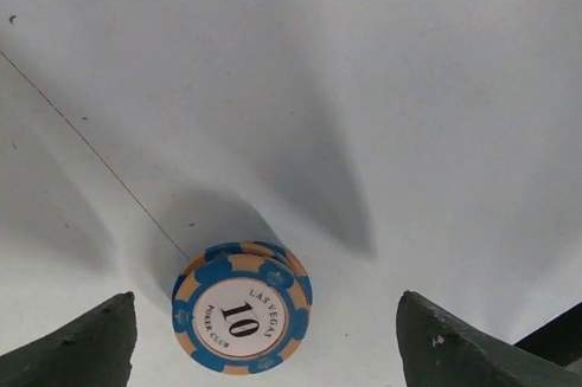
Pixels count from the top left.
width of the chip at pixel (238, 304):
4.0 cm
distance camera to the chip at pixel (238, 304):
14.7 cm
